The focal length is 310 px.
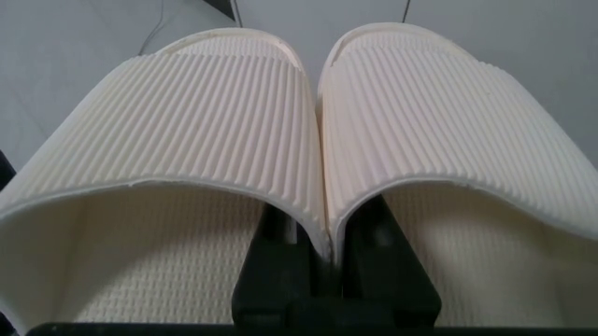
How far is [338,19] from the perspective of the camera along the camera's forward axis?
0.54m

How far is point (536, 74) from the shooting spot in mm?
384

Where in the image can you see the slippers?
[360, 121]

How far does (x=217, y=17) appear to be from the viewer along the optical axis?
0.82 m

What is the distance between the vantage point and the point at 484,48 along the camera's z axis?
16.38 inches

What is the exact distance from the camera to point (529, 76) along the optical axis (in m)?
0.39

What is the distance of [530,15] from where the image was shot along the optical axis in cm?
35.4
